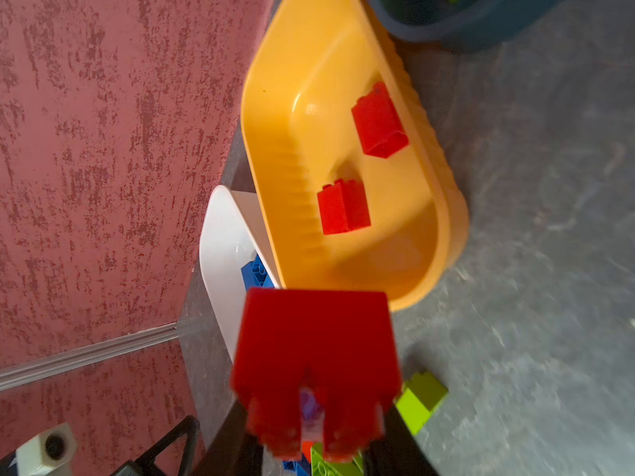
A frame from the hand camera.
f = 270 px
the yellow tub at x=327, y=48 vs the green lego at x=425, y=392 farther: the yellow tub
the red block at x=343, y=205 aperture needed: 0.043 m
